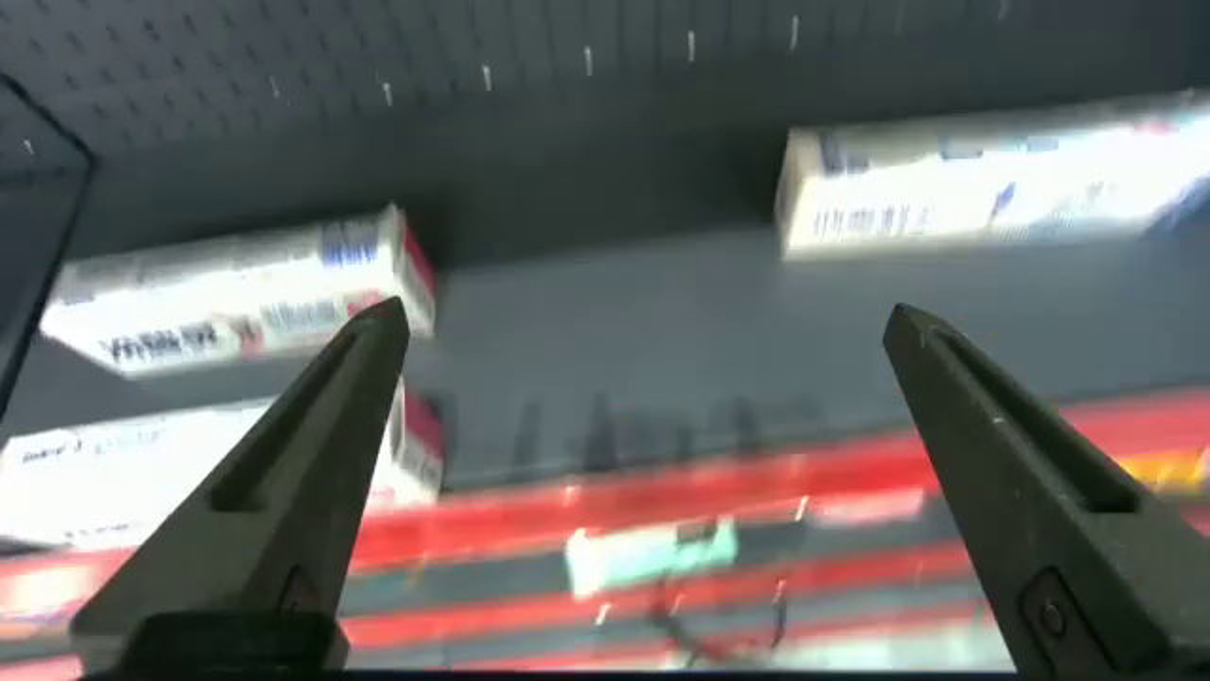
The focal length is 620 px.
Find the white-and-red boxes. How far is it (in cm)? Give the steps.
Pixel: (239, 301)
Opposite edges: (227, 237), (244, 357)
Apparent span = sqrt((244 - 227)^2 + (357 - 237)^2) = 121 px
Actual span ≈ 7.4 cm
Distance from the camera = focal length * actual span / apparent span = 620 * 7.4 / 121 = 37.9 cm
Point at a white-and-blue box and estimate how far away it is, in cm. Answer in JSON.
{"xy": [993, 180], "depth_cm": 31.6}
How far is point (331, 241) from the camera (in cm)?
34.2
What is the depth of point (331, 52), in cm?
44.8
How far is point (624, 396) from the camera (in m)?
0.336
